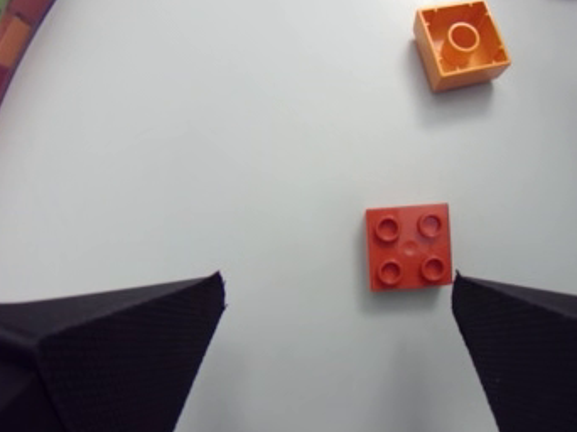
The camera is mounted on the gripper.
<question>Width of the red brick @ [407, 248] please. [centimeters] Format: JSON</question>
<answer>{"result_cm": 3.2}</answer>
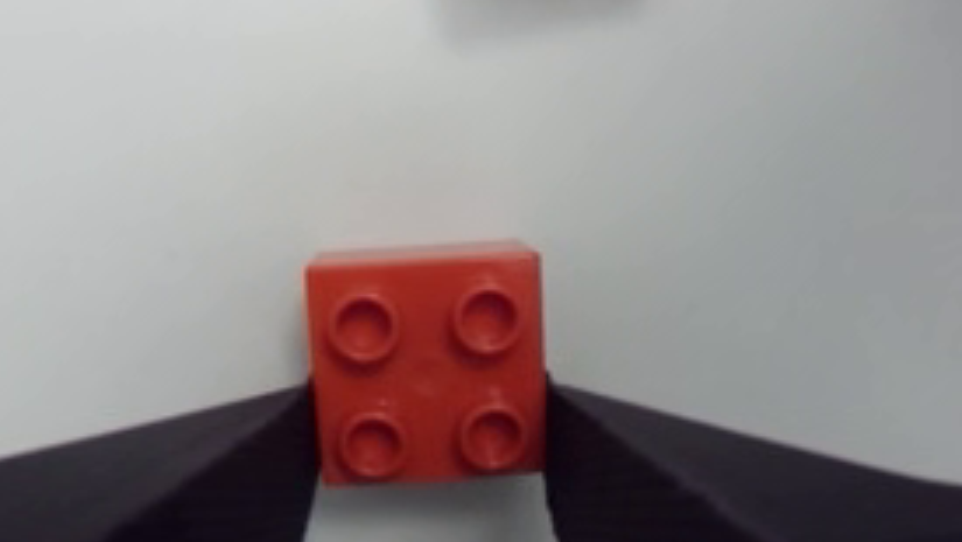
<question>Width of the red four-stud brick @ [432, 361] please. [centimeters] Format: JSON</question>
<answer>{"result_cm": 3.2}</answer>
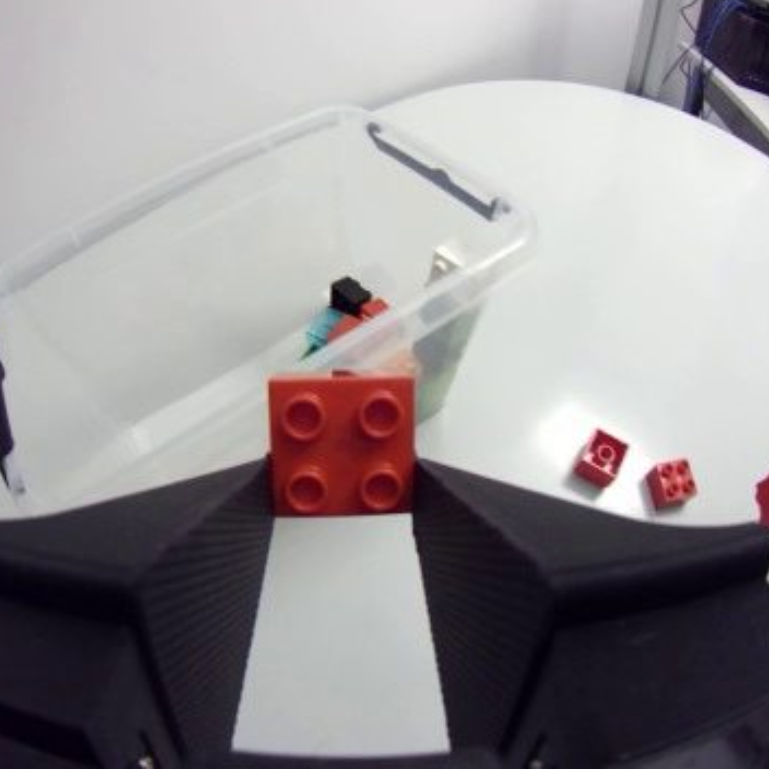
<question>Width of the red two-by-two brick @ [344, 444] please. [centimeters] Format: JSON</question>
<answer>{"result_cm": 3.1}</answer>
